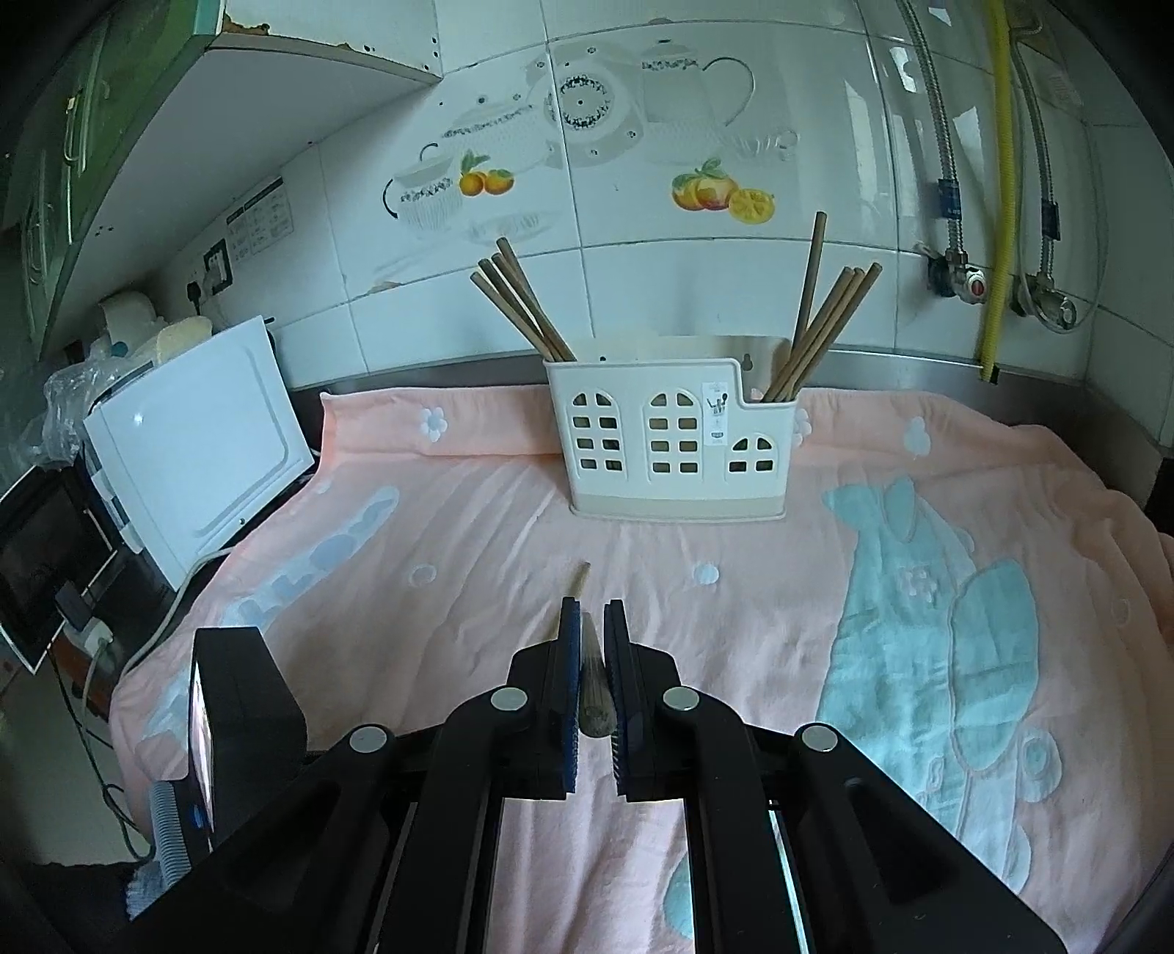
**Question:** Does the white utensil holder stretch wider than 90 millimetres?
**Answer:** Yes.

**Question:** What's the distance to the white utensil holder from the camera position in millimeters? A rough figure will do.
**Answer:** Around 341 millimetres.

**Question:** Tell me the distance between the camera and the white appliance at (197, 442). (Unit: millimeters) A rough figure will do.
**Answer:** Around 396 millimetres.

**Question:** Estimate, in the real 3D scene, the distance from the white utensil holder at (666, 439) to the white appliance at (197, 442). (Unit: millimeters) A rough figure will do.
**Answer:** Around 538 millimetres.

